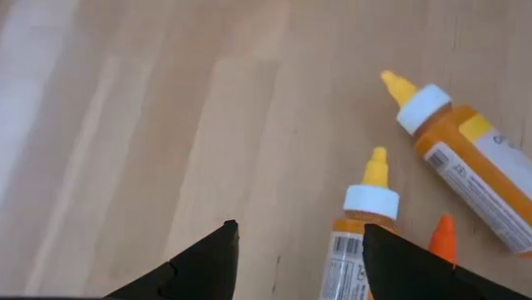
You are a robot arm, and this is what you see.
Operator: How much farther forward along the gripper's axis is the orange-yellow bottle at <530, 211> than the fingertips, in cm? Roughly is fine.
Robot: 3
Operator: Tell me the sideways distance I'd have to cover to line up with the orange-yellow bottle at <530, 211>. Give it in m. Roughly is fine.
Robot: right by 0.11
